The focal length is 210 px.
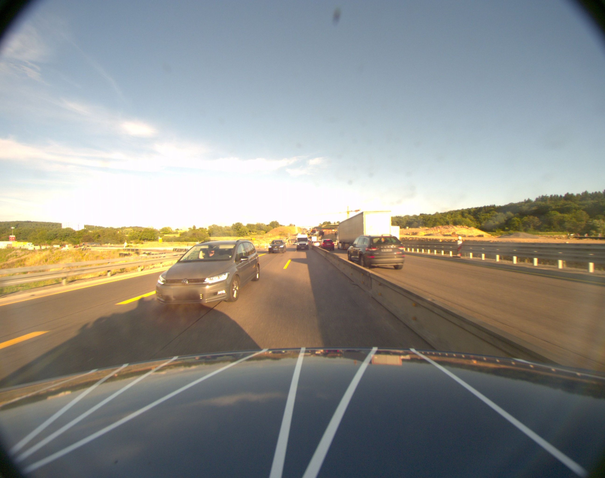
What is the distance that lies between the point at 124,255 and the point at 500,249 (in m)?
62.3

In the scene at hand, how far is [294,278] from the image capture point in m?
9.12

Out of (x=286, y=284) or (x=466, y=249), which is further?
(x=466, y=249)

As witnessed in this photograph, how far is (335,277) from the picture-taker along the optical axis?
9.11 metres

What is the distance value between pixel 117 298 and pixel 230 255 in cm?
390

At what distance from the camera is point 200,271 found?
529cm

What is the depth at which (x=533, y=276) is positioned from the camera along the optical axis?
318 inches

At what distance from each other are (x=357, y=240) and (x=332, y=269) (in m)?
11.3

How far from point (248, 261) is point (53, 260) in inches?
3569

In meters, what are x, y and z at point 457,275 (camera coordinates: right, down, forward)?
(6.27, 1.40, 8.65)

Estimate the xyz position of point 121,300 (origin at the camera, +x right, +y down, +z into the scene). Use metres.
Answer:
(-5.64, 1.84, 6.58)

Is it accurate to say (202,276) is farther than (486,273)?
No

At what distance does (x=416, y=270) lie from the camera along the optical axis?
7.21m

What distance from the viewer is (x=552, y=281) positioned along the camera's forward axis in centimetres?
702

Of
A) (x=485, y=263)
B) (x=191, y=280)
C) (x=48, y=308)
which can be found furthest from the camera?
(x=485, y=263)

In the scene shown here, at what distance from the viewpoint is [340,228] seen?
3285 cm

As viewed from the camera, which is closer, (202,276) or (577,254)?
(202,276)

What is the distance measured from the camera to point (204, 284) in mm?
4776

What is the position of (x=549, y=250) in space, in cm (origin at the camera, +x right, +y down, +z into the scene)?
(1084, 41, 938)

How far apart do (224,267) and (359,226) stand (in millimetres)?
17475

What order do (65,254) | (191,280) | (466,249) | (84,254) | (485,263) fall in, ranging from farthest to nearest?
(65,254)
(84,254)
(466,249)
(485,263)
(191,280)

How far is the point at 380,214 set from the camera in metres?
18.1

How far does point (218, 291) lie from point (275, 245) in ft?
70.2
